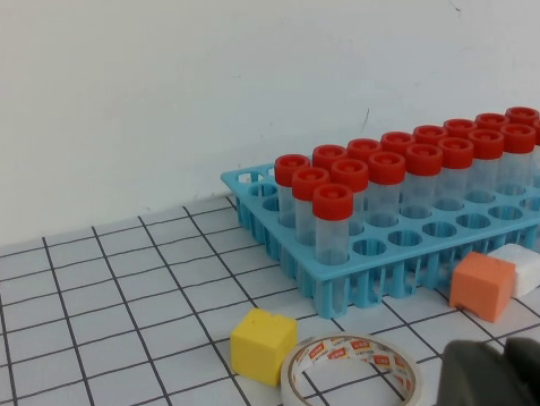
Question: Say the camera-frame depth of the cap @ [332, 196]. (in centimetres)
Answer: 50.6 centimetres

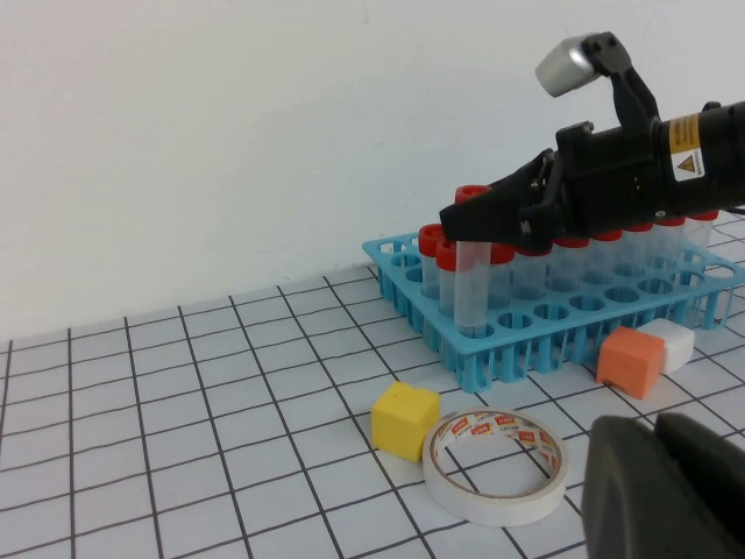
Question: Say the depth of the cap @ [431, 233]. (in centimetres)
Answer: 56.0 centimetres

